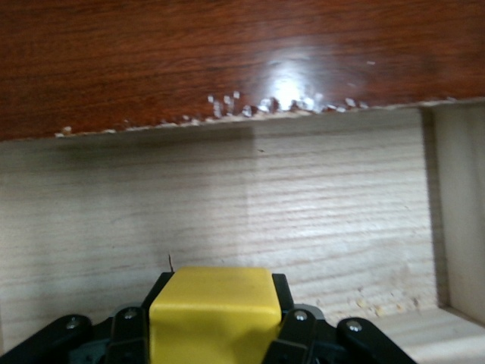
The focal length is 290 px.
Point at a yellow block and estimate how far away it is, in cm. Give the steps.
Pixel: (214, 315)
Opposite edges: (149, 315), (280, 315)
Size in pixels = 280 − 149 = 131 px
True size ≈ 4.8 cm
Depth = focal length × true size / size in pixels = 290 × 4.8 / 131 = 10.6 cm
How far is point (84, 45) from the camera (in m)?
0.108
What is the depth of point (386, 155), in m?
0.202
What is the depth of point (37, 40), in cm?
10.7
